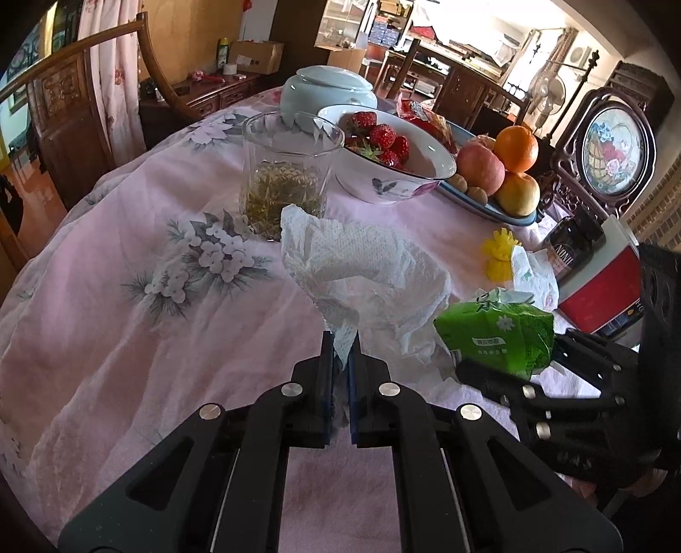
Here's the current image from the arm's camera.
> From the camera's point of view, which is nearer: pixel (459, 474) or pixel (144, 436)?
A: pixel (459, 474)
B: pixel (144, 436)
A
> From the camera's point of view, which is nearer: pixel (385, 489) or pixel (164, 305)?
A: pixel (385, 489)
B: pixel (164, 305)
A
> From the camera's point of view, which is nearer: pixel (378, 396) or pixel (290, 257)?
A: pixel (290, 257)
B: pixel (378, 396)
B
